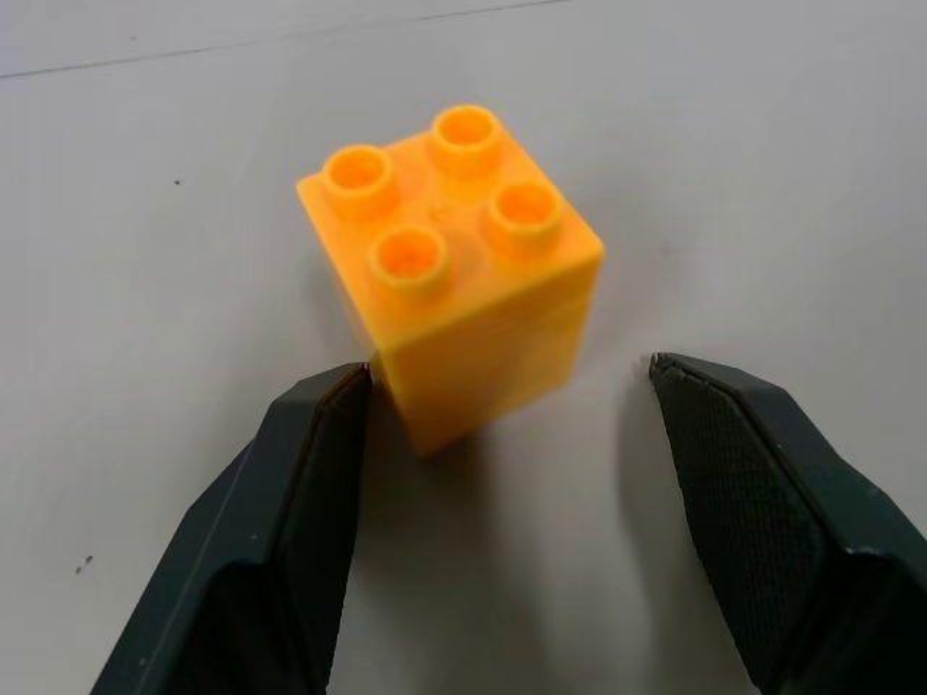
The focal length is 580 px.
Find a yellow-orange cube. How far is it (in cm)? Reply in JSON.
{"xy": [451, 297], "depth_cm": 7.4}
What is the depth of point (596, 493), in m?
0.093
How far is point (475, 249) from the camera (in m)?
0.078
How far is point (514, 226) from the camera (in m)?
0.073
